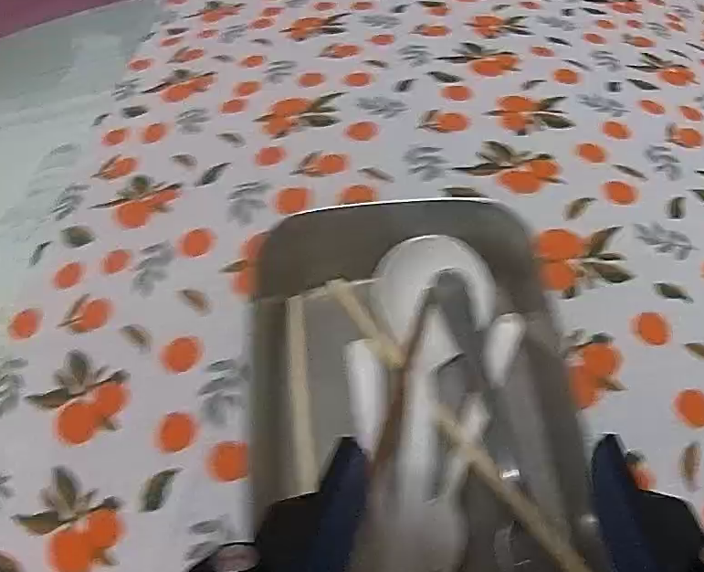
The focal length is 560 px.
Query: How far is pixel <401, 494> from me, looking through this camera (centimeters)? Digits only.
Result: 21.1
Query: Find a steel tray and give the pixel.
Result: <555, 346>
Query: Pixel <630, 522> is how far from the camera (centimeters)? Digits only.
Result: 8.0
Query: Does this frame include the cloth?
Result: yes
